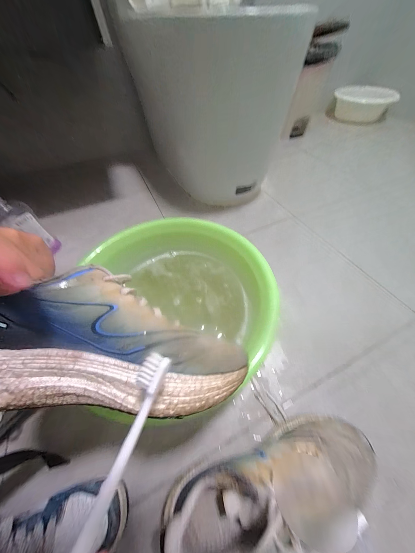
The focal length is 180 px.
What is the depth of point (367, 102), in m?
1.006
